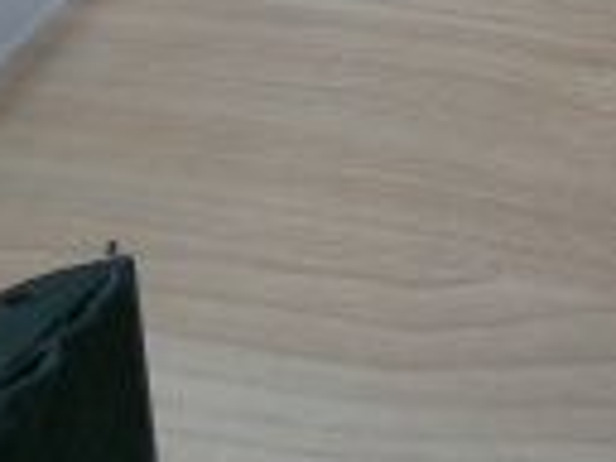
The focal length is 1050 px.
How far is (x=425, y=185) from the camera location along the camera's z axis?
0.703 feet

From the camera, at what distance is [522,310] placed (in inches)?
7.37

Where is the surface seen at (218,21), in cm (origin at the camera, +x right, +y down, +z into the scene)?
(-2.0, -5.2, 27.0)

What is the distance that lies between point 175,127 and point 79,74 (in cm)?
3.5

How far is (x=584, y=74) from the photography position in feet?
0.737

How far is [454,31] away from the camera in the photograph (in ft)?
0.806

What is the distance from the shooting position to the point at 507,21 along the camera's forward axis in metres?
0.244

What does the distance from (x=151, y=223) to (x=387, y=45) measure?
69 mm

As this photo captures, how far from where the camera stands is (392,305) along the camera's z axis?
196mm

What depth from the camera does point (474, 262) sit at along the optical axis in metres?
0.198

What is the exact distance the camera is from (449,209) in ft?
0.682

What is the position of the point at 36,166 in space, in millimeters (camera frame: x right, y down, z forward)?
(-58, -14, 247)

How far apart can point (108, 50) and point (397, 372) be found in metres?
0.127

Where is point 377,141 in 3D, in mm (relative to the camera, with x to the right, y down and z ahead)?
(16, -19, 227)

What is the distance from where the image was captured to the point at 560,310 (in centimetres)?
18.5
